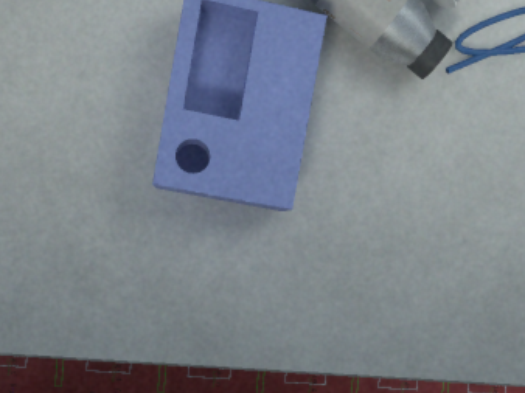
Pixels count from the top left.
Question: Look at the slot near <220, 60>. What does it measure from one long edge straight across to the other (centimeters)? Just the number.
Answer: 3

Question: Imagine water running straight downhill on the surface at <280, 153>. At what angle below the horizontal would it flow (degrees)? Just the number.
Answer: 0

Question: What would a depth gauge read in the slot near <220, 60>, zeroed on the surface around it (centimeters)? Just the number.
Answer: 2

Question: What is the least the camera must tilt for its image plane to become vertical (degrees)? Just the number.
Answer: 83

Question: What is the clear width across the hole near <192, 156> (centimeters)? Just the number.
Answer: 2

